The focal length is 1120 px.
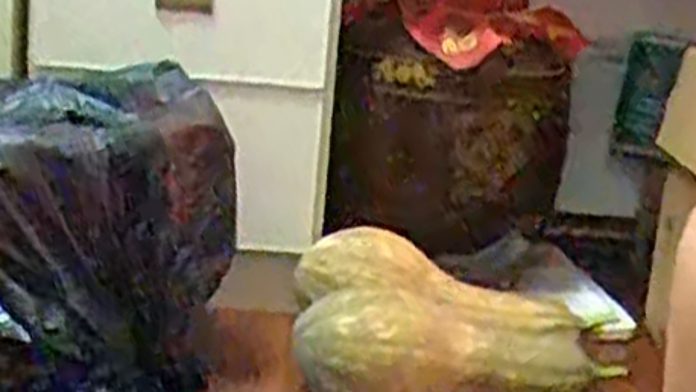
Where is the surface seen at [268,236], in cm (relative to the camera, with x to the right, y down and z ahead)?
(-9.9, 5.0, 140.2)

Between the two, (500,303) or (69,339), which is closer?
(69,339)

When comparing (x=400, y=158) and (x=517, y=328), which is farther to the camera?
(x=400, y=158)

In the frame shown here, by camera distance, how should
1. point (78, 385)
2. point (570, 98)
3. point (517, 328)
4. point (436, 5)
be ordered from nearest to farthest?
point (78, 385) → point (517, 328) → point (436, 5) → point (570, 98)

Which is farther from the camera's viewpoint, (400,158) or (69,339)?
(400,158)

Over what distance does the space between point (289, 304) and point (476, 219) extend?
12.26 inches

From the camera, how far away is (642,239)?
1792 millimetres

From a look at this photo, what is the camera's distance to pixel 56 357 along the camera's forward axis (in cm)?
102.9

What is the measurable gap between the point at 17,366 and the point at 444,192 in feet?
2.349

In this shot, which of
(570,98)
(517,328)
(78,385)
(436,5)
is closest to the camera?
(78,385)

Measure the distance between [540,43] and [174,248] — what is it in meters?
0.629

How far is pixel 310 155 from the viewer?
4.697 feet

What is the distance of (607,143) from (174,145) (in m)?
0.820

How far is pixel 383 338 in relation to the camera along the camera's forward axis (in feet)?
3.817

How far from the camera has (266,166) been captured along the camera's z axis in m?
1.373

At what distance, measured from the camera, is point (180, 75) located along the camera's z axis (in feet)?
4.068

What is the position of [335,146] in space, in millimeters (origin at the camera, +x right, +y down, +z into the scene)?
(-17, -65, 1463)

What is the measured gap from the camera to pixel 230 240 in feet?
4.451

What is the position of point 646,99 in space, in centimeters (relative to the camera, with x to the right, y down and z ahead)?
(49.2, -15.9, 182.8)

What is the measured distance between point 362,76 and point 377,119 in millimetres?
64

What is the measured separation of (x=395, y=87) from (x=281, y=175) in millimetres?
191

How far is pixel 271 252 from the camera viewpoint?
142.8 cm

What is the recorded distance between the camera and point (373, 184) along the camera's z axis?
4.910 feet
